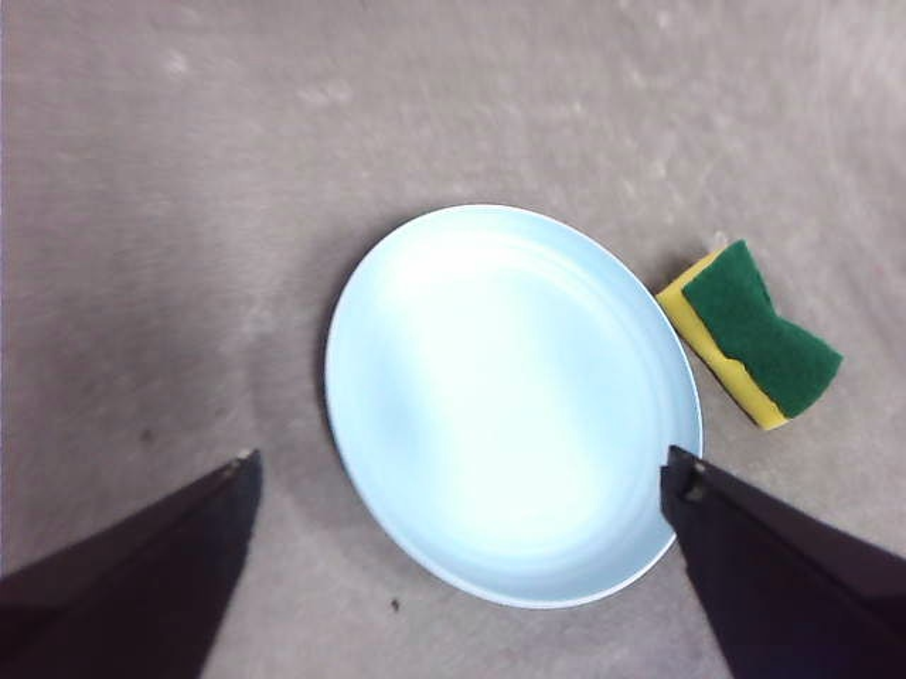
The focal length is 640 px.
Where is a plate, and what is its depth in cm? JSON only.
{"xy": [510, 398], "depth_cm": 32.7}
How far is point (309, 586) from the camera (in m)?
0.263
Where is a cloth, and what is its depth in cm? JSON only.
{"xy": [758, 341], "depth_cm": 37.9}
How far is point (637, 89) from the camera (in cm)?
47.9
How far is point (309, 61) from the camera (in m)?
0.373
